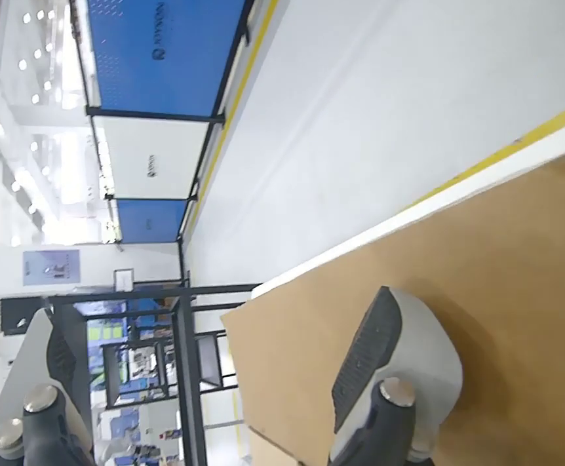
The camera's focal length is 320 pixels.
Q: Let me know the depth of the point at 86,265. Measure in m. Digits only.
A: 3.63
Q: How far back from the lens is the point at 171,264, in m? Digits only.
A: 4.06
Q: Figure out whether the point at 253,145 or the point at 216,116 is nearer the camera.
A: point at 253,145
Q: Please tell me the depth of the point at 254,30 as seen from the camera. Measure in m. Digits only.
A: 2.35
